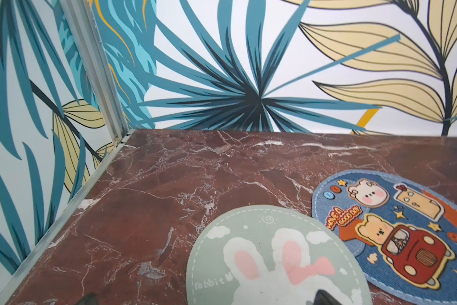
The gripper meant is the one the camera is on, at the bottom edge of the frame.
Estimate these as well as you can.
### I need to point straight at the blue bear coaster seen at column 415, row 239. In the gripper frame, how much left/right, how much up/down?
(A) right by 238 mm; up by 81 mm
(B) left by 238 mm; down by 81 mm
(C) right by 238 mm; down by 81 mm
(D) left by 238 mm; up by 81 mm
C

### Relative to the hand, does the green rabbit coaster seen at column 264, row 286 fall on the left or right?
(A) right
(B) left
A

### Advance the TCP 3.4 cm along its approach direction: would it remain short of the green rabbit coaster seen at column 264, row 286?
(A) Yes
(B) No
A

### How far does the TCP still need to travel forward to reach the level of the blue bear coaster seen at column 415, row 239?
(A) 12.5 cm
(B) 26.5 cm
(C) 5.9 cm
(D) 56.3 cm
A

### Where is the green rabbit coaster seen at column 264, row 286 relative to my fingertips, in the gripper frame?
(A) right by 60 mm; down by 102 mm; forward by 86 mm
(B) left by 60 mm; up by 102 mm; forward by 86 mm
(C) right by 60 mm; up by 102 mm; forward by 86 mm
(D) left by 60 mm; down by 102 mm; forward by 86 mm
A

